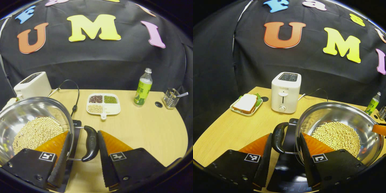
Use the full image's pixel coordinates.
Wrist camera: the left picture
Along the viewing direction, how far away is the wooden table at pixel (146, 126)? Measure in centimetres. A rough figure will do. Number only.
31
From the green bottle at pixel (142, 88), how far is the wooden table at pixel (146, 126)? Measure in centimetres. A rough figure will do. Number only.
19
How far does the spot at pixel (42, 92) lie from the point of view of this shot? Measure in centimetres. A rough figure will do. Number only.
39
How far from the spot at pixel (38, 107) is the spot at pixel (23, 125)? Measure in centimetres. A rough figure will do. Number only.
9
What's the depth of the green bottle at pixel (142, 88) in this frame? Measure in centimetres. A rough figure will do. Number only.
36
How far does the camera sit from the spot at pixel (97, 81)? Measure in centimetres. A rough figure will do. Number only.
64
